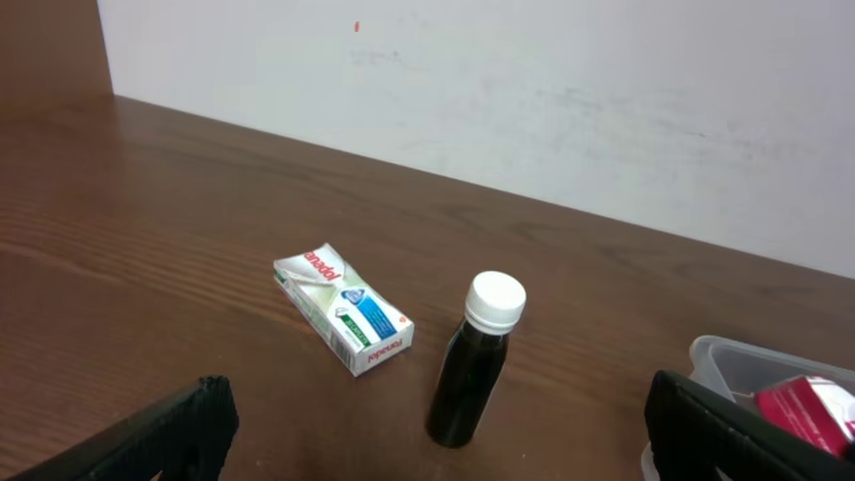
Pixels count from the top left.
Q1. How far away is the white cap at (x=497, y=293) from the hand's fingertips? Answer in a sentence.
A1. The straight-line distance between the gripper tips and the white cap at (x=497, y=293) is 13.2cm.

Q2. I need the approach-axis distance from the fingertips to the smooth white Panadol packet at (x=364, y=328). Answer in a sentence.
A2. Projected onto the approach axis, the distance from the fingertips to the smooth white Panadol packet at (x=364, y=328) comes to 16.8cm.

Q3. The smooth white Panadol packet at (x=364, y=328), left or right of the fingertips, and how much? Answer in a sentence.
A3. The side-to-side move that centers the gripper on the smooth white Panadol packet at (x=364, y=328) is 4.5cm to the left.

